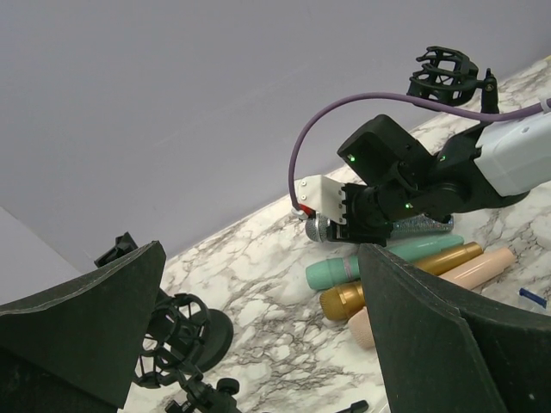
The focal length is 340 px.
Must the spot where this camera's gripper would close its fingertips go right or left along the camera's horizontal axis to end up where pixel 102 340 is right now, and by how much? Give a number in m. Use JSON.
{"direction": "left", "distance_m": 0.043}

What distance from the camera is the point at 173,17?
1.781 feet

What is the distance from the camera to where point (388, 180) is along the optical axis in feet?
1.239

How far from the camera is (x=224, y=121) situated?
2.149 feet

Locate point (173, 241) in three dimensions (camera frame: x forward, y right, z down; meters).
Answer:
(0.758, -0.235, 0.069)

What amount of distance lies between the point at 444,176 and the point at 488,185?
3.9 cm

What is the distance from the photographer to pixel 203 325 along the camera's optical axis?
12.97 inches

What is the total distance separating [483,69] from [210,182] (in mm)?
666

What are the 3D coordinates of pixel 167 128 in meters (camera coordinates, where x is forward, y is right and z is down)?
(0.630, -0.207, -0.154)

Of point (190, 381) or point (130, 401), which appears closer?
point (190, 381)

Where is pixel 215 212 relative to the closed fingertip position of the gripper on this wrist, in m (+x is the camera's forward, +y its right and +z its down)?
(0.604, -0.132, -0.014)

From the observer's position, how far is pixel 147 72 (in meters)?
0.573

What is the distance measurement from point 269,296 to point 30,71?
20.62 inches

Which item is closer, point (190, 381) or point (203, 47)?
point (190, 381)

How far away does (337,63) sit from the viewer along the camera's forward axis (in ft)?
2.162

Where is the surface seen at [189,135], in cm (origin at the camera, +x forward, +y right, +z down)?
(64.9, -17.0, -14.5)

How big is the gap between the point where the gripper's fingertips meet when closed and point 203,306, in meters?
0.223

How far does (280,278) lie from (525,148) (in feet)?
1.352

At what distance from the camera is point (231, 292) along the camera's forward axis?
2.002 feet

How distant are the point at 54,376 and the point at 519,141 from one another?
0.331 meters

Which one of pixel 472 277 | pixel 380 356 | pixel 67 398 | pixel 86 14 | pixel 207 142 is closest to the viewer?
pixel 67 398

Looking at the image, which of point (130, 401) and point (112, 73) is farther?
point (112, 73)

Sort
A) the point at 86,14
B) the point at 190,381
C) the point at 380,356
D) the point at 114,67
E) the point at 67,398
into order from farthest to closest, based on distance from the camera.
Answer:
1. the point at 114,67
2. the point at 86,14
3. the point at 190,381
4. the point at 380,356
5. the point at 67,398

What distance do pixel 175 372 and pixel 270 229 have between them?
0.423 meters

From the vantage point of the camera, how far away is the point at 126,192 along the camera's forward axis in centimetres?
67.0

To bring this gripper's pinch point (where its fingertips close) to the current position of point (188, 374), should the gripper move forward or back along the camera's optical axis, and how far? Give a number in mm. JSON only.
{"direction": "forward", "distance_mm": 147}

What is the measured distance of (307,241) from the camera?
63.4 cm
